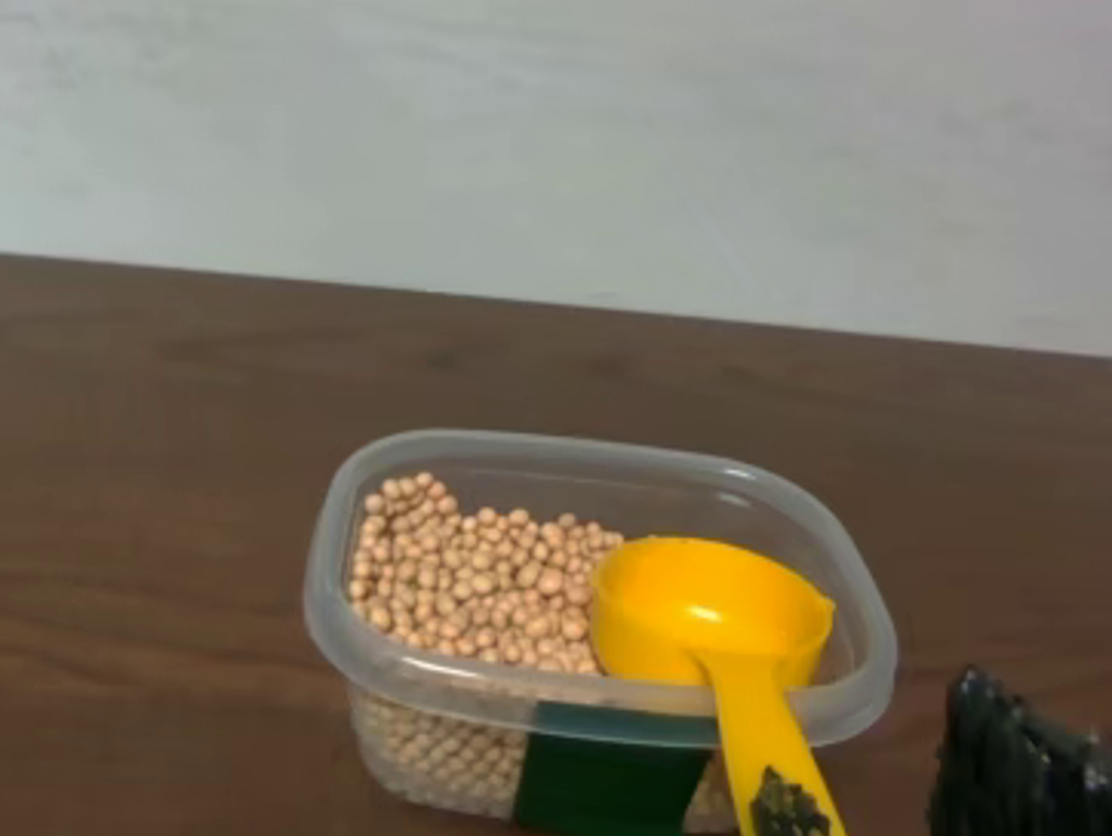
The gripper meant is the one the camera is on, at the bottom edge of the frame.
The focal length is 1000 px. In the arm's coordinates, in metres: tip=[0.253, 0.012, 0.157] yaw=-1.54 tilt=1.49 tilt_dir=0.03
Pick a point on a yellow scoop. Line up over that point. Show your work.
Yellow scoop: pixel (711, 616)
Going straight down, the gripper lands: below the image
Offset right in the image ~ 0.093 m
Offset up in the image ~ 0.165 m
Image right, in the arm's axes = (cos(yaw), sin(yaw)) = (cos(-1.54), sin(-1.54)) = (0.031, -1.000)
Image up, in the arm's axes = (-sin(yaw), cos(yaw)) = (1.000, 0.031)
Move = offset right * image right + offset up * image up = 0.093 * (0.031, -1.000) + 0.165 * (1.000, 0.031) = (0.168, -0.088) m
Target = tip + move = (0.253, 0.012) + (0.168, -0.088) = (0.421, -0.076) m
Distance to move = sqrt(0.168**2 + (-0.088)**2) = 0.190 m
Already lined up (within 0.02 m)? 0.190 >= 0.02, so no
